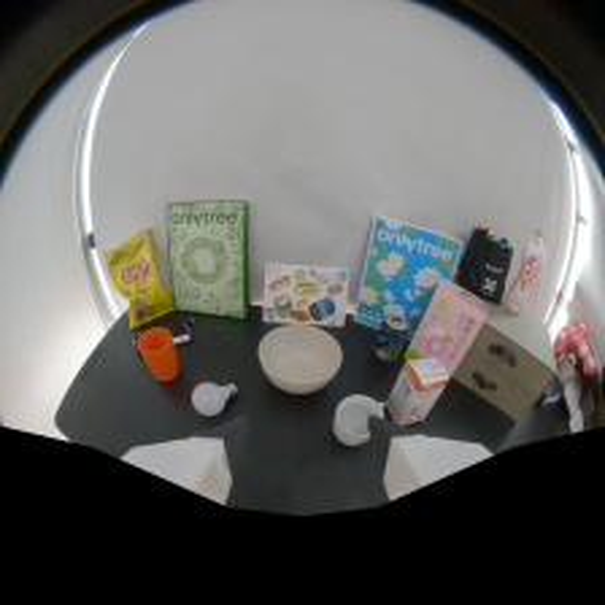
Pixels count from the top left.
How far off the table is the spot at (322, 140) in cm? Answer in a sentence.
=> It's 43.5 centimeters up.
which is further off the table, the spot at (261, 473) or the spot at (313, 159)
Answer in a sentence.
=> The spot at (313, 159) is higher.
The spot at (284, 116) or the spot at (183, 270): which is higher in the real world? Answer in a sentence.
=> The spot at (284, 116) is higher.
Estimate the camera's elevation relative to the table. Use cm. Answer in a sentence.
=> It's 37.9 centimeters up.
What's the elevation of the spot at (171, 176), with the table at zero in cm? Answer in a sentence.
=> It's 36.4 centimeters up.
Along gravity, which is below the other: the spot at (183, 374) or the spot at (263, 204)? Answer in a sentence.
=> The spot at (183, 374) is lower.
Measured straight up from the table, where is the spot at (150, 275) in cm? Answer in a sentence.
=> It's 12.4 centimeters up.
